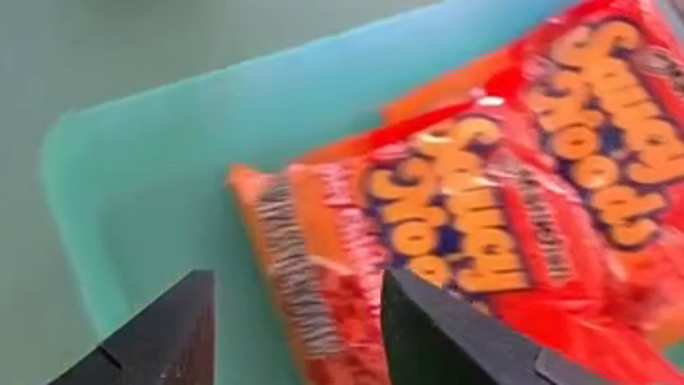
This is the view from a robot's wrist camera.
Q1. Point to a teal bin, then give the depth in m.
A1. (x=141, y=183), 0.259 meters

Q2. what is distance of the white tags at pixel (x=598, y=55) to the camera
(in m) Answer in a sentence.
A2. I don't see any white tags in this image.

